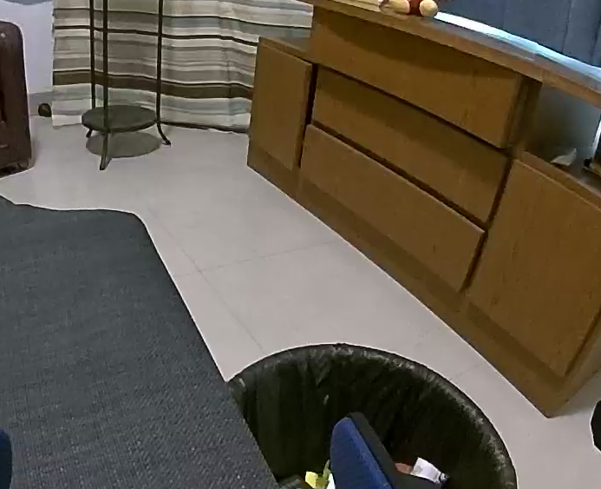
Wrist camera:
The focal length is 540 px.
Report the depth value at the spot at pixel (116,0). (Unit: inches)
roughly 68.8 inches
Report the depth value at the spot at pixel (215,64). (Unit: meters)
roughly 1.951 meters
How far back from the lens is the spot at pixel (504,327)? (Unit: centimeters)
roughly 112.7 centimeters
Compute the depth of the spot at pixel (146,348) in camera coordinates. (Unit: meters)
roughly 0.258 meters
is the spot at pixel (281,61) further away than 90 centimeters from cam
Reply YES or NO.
YES
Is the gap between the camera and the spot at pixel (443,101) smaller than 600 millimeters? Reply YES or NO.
NO
